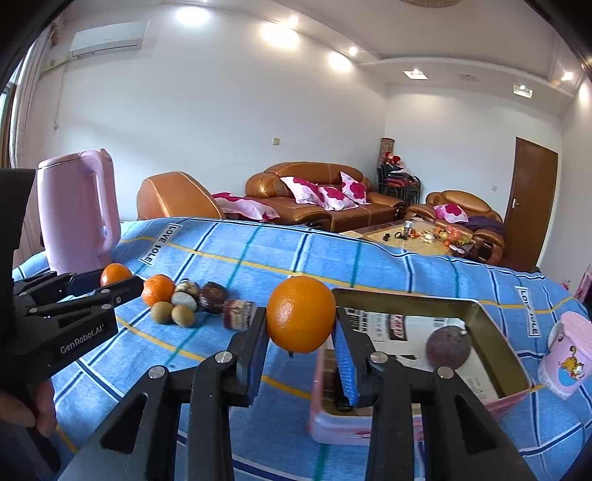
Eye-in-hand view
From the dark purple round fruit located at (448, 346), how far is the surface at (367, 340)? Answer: 14.0 cm
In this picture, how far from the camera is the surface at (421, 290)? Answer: 26.7 cm
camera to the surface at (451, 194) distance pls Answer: 293.7 cm
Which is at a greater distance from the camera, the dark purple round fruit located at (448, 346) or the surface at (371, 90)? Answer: the surface at (371, 90)
